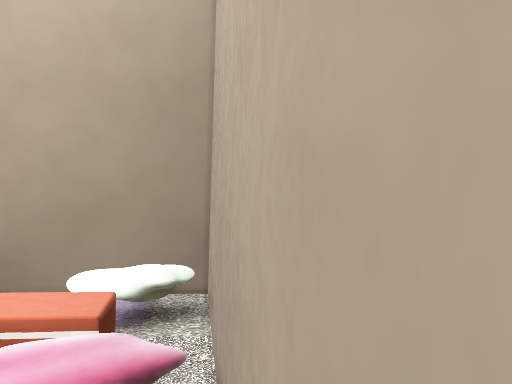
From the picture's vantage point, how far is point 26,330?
132.3 centimetres

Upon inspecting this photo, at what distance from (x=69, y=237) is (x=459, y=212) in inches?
96.67

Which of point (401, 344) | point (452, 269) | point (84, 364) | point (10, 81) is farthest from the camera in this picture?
point (10, 81)

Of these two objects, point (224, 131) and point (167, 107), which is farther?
point (167, 107)

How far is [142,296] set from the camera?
1.851 m

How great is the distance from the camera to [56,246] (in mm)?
2294

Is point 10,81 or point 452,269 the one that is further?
point 10,81

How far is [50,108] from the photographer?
2.263 metres

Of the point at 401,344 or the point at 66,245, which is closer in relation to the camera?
the point at 401,344

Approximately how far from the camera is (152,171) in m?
2.356

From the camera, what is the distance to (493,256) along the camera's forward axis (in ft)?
0.391

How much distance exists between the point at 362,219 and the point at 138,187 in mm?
2258

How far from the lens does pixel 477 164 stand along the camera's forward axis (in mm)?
127

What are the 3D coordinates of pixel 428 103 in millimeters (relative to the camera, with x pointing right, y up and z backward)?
(66, 34, -155)

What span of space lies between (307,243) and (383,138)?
0.142 m

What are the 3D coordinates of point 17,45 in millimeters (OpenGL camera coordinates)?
(-1310, 805, -2227)

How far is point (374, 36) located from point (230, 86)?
962 millimetres

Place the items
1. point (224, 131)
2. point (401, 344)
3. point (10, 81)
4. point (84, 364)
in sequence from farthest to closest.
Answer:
point (10, 81)
point (224, 131)
point (84, 364)
point (401, 344)

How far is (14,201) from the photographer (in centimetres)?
225.3

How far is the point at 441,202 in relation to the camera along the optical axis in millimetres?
145

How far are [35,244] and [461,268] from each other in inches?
99.40

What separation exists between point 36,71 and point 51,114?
0.247 metres

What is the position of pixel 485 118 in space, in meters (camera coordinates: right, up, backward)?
(0.070, 0.022, -0.124)
